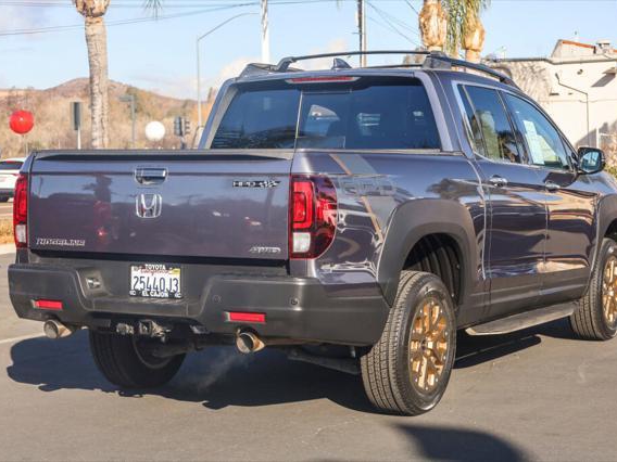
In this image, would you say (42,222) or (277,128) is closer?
(42,222)

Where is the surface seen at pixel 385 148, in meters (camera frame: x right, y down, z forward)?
(0.51, -0.55, 7.43)

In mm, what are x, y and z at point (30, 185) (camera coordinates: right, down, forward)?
(-1652, -268, 6704)

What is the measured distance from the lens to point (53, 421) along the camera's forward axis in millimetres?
6820

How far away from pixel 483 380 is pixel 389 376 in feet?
5.14

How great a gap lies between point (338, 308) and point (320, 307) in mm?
119

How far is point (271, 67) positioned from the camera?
8.75 metres

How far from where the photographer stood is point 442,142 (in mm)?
7297

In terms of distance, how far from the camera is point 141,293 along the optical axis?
635cm

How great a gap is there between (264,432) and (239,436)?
163 mm

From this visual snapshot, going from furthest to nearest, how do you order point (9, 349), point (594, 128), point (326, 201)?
point (594, 128)
point (9, 349)
point (326, 201)

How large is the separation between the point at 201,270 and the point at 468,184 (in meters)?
1.96

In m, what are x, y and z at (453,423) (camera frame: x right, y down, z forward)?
(0.85, 1.13, 6.55)

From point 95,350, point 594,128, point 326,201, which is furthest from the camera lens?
point 594,128

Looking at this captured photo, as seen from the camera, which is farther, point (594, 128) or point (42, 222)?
point (594, 128)

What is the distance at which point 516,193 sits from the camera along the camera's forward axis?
7.78 metres

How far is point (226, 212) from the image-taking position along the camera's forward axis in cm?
600

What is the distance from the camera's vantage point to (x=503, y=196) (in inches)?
299

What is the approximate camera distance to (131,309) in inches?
248

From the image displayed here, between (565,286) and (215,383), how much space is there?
278 centimetres

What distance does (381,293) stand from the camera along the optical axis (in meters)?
6.21

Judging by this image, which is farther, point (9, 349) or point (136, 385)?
point (9, 349)

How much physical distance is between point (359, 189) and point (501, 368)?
2.74m
